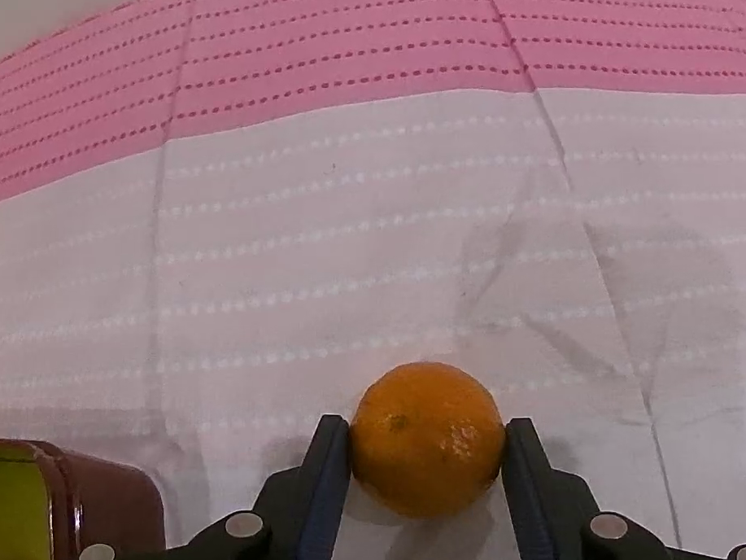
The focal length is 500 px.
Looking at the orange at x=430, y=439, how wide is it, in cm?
about 3.5 cm
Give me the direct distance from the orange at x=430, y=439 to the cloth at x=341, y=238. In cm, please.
about 7.9 cm
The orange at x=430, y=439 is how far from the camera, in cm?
about 10.4 cm
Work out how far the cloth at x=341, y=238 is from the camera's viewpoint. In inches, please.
about 6.3 in
